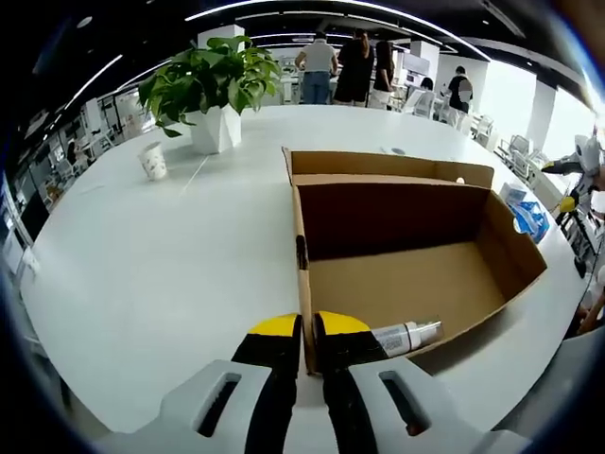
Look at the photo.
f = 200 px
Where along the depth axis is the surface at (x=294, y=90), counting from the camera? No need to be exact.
290 cm
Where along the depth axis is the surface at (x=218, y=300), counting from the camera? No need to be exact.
19 cm
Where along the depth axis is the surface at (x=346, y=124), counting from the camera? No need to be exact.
62 cm
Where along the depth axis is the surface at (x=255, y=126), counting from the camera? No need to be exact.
61 cm
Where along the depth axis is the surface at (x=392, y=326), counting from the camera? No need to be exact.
15 cm
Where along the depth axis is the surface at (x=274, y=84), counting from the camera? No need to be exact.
41 cm
